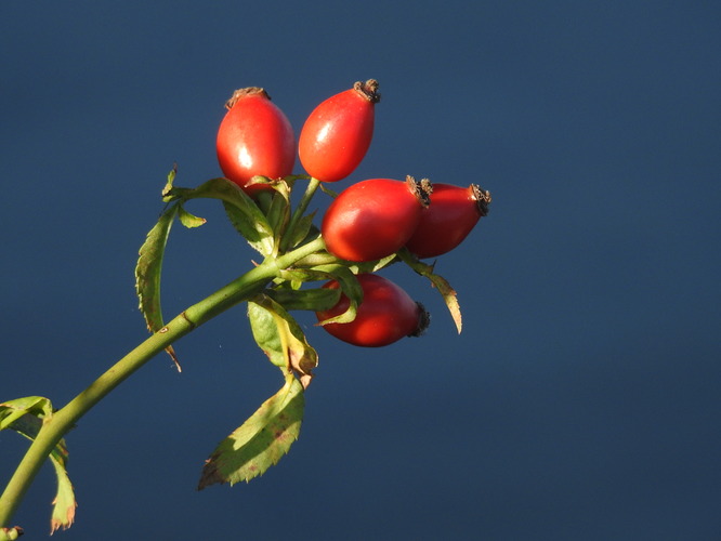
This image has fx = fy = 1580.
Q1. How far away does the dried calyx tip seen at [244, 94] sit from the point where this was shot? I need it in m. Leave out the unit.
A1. 0.299

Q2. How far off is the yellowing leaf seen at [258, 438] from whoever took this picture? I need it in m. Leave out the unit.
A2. 0.282

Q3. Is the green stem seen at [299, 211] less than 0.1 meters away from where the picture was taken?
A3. no

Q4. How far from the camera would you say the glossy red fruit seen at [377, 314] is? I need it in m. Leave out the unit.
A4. 0.288

